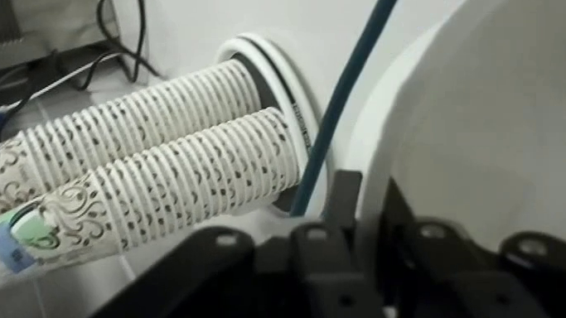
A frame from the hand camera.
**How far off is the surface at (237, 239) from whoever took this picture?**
Roughly 0.124 m from the viewpoint.

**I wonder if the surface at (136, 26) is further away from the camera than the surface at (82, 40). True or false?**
False

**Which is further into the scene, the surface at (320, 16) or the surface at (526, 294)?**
The more distant is the surface at (320, 16).

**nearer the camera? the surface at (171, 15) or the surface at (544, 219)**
Closer: the surface at (544, 219)

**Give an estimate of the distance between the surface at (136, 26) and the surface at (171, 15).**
~0.274 m

